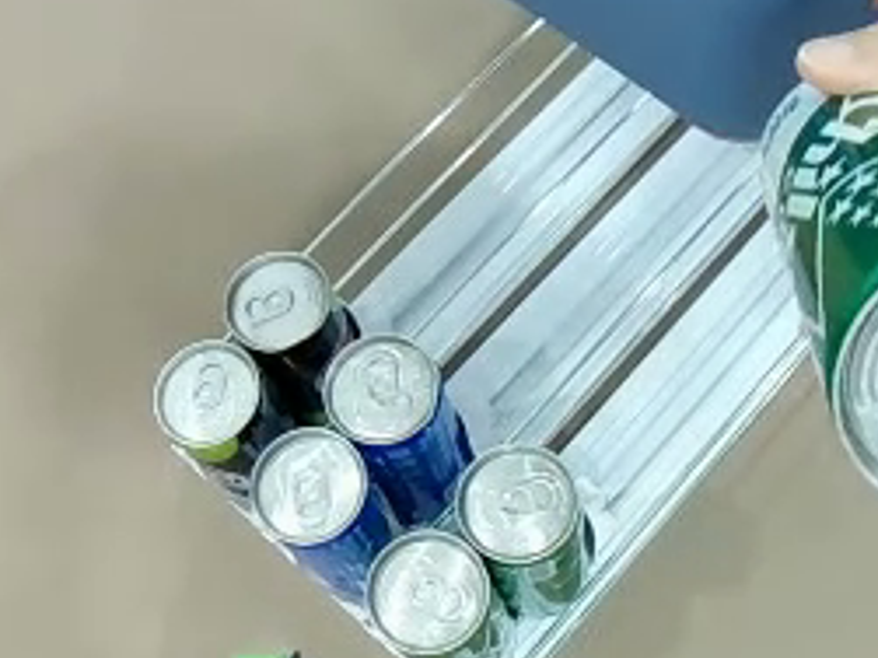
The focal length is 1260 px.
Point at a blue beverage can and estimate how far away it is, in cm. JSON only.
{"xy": [393, 414], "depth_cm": 53.7}
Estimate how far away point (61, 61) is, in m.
0.78
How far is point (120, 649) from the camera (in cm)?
63.7
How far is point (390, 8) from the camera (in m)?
0.79
